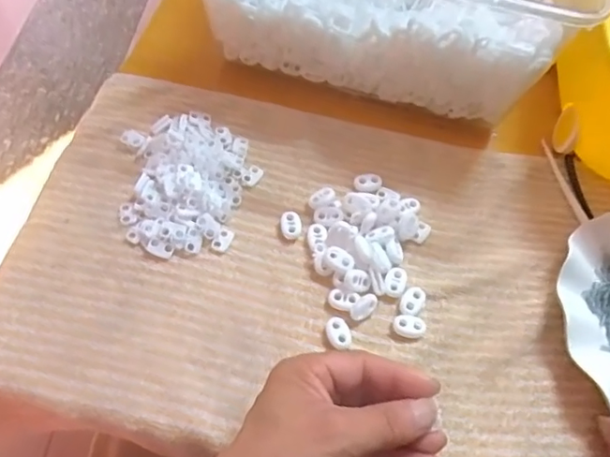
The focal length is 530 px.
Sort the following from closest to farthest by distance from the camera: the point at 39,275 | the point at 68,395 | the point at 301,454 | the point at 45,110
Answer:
1. the point at 301,454
2. the point at 68,395
3. the point at 39,275
4. the point at 45,110

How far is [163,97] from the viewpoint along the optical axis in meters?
0.457

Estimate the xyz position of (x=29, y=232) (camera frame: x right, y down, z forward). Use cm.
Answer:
(-20.3, 0.3, 39.1)

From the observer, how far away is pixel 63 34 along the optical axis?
1224 millimetres

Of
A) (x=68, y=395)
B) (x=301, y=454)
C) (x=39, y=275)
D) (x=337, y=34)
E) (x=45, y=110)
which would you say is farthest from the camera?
(x=45, y=110)

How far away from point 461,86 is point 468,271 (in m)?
0.146

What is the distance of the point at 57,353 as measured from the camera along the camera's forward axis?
1.135ft

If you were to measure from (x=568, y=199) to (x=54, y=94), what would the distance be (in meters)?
1.045

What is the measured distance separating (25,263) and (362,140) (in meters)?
0.273

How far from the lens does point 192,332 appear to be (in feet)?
1.169

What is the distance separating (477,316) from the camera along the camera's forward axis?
0.379 m

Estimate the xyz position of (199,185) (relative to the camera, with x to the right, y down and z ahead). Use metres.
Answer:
(-0.078, -0.032, 0.393)

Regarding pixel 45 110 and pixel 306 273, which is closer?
pixel 306 273

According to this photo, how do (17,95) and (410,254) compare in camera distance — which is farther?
(17,95)

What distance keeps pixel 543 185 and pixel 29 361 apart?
1.325ft

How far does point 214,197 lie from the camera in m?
0.397

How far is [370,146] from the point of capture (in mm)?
443

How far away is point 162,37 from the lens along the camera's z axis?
1.763ft

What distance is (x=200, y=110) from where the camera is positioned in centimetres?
45.2

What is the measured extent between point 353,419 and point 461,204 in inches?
8.74

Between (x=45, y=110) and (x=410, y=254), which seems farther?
(x=45, y=110)

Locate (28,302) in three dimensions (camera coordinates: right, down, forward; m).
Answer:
(-0.187, 0.050, 0.360)

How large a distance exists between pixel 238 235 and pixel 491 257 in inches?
7.56
